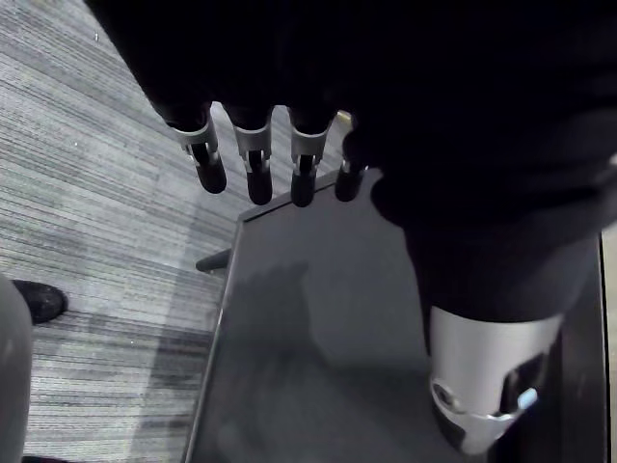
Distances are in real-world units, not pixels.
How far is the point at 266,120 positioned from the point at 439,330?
4.35 inches

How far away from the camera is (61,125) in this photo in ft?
1.68

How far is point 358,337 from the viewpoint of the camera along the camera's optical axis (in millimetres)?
235

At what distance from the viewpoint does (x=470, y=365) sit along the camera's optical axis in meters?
0.07

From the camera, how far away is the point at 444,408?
0.253 feet

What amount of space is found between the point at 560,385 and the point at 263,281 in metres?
0.31

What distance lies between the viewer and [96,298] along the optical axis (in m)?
0.51

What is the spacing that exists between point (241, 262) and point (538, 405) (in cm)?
37.6

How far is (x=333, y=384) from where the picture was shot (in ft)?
0.80

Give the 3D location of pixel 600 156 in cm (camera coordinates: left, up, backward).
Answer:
(-4.3, 1.2, -4.3)

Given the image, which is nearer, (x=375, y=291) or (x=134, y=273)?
(x=375, y=291)

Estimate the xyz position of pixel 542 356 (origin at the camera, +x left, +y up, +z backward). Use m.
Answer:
(-0.050, -0.026, -0.063)

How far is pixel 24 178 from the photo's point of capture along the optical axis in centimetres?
47.4

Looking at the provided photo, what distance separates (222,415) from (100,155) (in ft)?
1.65

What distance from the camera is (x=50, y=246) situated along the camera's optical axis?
1.585 feet

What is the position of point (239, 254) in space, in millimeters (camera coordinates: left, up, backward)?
(119, -24, -452)

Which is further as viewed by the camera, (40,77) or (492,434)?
(40,77)

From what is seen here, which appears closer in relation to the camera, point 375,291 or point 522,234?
point 522,234

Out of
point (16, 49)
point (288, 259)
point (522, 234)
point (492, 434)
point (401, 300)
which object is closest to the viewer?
point (522, 234)

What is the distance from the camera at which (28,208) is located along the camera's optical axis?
47.3 centimetres

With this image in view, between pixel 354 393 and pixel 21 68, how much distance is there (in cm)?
72.1

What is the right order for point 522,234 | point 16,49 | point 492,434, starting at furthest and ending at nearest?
point 16,49
point 492,434
point 522,234

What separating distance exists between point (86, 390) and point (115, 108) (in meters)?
0.51
